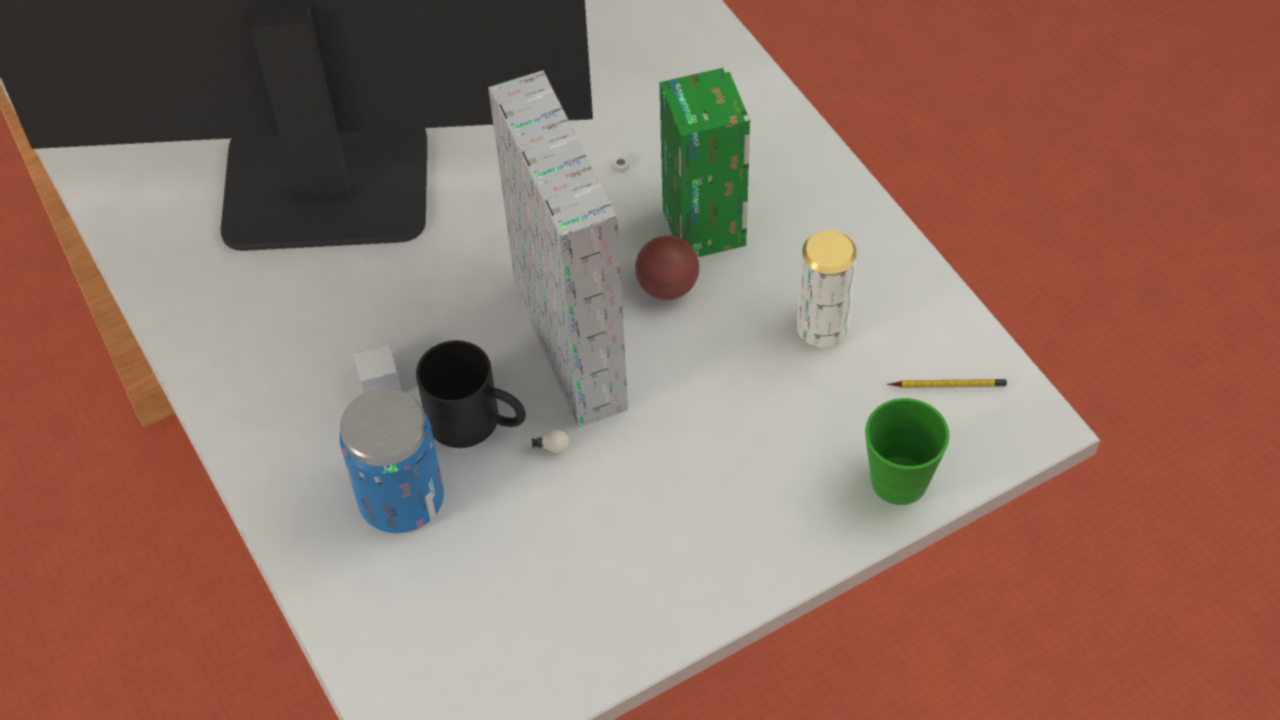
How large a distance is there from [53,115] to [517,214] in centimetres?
51.9

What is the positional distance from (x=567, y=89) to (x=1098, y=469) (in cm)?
112.4

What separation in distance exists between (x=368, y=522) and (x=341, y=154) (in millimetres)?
422

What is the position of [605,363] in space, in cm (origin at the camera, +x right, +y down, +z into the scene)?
(-3.3, 0.3, 185.4)

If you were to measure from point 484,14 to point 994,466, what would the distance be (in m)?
0.669

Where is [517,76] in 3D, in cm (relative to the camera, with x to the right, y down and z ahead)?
(-12.5, -29.0, 197.7)

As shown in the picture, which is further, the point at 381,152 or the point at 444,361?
the point at 381,152

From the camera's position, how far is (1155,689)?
8.349 ft

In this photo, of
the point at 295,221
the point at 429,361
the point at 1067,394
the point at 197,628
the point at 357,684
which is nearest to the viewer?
the point at 357,684

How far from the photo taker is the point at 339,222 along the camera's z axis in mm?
2070

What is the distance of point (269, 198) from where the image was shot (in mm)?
2092

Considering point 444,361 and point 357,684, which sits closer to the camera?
point 357,684

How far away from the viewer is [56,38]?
1.902m

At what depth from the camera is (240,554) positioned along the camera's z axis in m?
2.696

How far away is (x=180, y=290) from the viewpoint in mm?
2037

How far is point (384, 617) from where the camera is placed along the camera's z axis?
1.812 meters

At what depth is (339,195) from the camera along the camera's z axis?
2078mm
